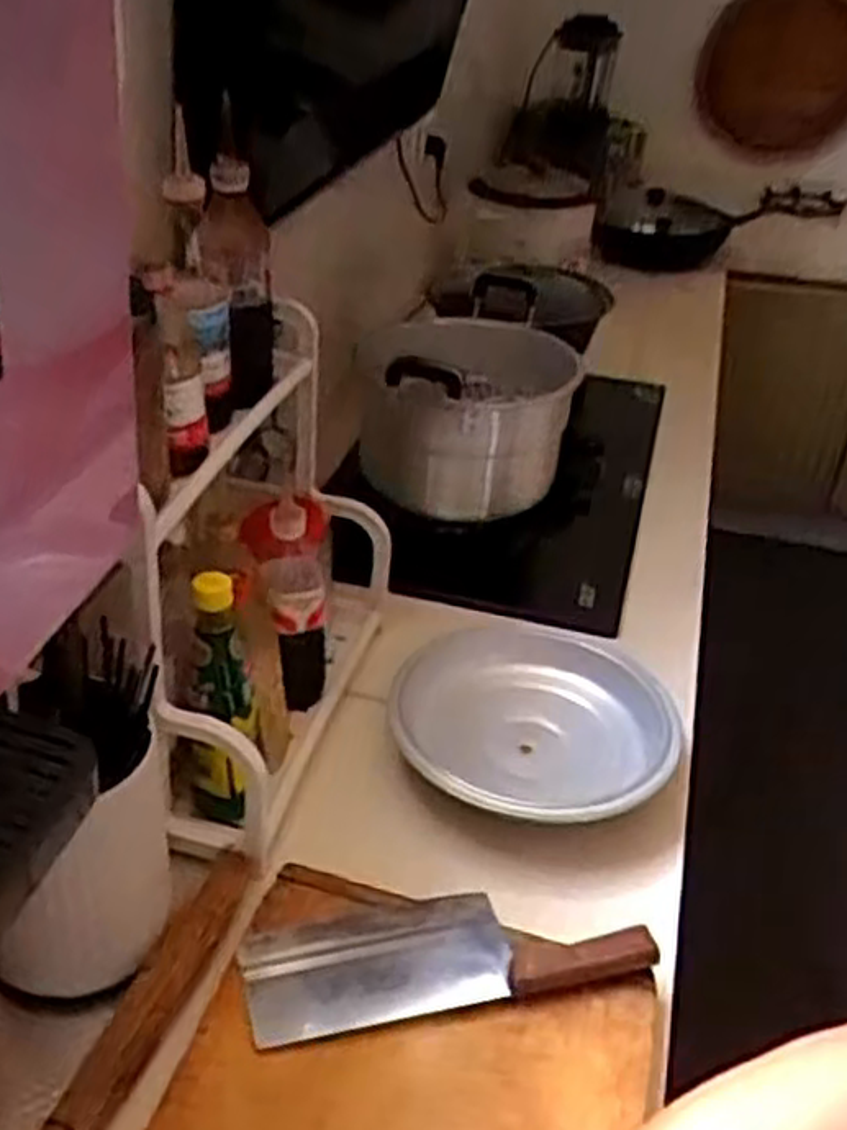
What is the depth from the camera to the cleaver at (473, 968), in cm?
84.3
